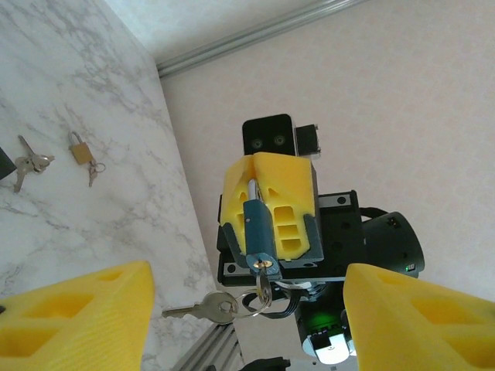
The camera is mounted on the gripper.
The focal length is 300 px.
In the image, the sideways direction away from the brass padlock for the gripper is right.
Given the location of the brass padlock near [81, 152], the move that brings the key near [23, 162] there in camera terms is 0.4 in to the right, 0.7 in up and 3.3 in forward.
